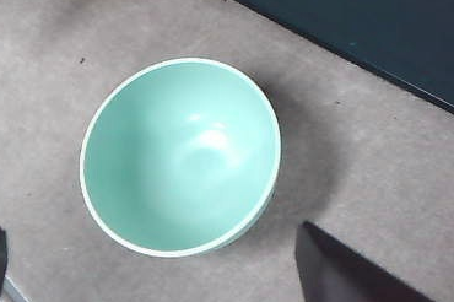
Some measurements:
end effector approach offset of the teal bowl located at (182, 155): 0.230 metres
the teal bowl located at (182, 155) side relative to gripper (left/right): Right
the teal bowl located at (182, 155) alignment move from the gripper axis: 0.021 metres to the right and 0.091 metres down
